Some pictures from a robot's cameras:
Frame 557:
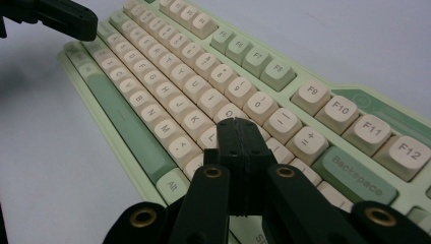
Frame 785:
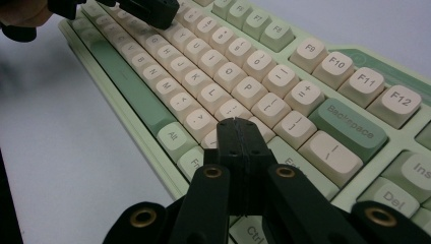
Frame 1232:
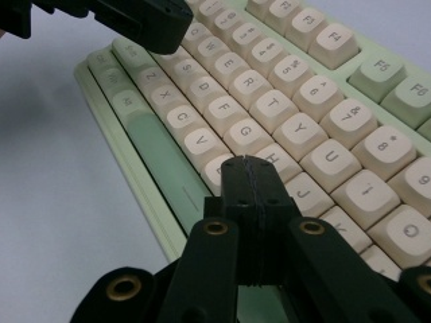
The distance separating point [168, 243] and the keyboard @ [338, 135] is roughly 8.4 cm.
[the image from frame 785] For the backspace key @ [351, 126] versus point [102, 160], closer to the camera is the backspace key @ [351, 126].
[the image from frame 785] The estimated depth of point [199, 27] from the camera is 17.5 cm.
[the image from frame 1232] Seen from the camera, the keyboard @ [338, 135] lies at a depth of 12.2 cm.
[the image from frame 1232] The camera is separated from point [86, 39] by 24.9 cm.
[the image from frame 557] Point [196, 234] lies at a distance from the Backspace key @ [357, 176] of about 9.9 cm.
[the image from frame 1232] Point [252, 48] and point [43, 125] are 15.1 cm apart.
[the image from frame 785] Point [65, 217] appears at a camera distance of 14.8 cm.
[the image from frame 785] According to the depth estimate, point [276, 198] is 6.1 cm from the camera.
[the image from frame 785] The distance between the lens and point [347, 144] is 11.4 cm.
